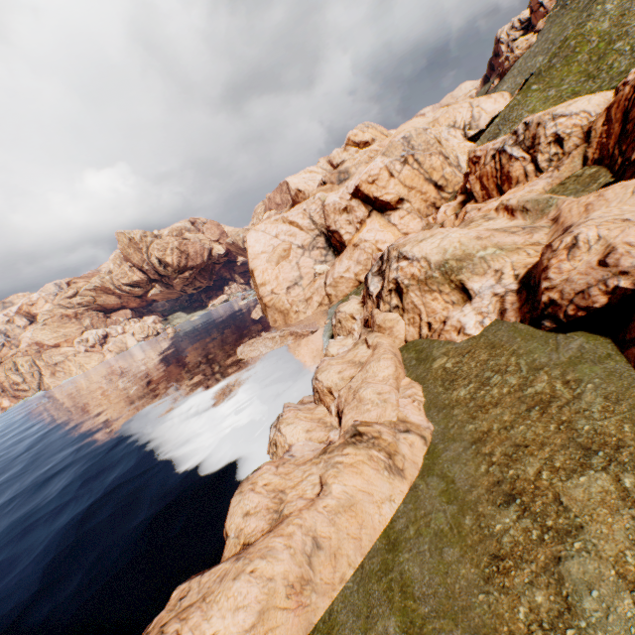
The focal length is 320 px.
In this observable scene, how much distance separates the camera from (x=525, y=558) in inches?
368

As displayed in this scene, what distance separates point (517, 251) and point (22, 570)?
1622 inches

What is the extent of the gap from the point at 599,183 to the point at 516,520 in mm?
29957

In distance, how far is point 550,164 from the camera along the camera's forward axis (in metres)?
36.8

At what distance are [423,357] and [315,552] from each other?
49.4 feet

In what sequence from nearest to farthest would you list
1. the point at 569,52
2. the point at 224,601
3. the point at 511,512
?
1. the point at 224,601
2. the point at 511,512
3. the point at 569,52

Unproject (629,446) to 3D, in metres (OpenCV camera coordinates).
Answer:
(9.93, 4.12, 10.10)

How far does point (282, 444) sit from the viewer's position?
21.8 m

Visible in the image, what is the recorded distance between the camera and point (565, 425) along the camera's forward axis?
39.5 feet

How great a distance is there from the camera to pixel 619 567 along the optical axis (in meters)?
8.00

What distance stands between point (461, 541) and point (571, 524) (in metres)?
3.33

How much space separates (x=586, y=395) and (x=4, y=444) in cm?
9169

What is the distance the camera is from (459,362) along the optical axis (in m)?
19.1

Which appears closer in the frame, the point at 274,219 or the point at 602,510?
the point at 602,510

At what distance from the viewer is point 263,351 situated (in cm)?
4822

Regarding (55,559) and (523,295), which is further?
(55,559)

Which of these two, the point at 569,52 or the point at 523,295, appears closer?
the point at 523,295

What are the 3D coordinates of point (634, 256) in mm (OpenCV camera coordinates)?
(12551, -2416, 12570)

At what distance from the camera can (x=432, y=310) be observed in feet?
78.4

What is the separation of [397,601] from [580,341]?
1317 cm

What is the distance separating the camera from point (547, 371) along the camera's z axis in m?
14.5

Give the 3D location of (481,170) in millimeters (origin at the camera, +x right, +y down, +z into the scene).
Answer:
(23322, -20926, 45094)

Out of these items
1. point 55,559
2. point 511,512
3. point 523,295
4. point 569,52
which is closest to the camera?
point 511,512
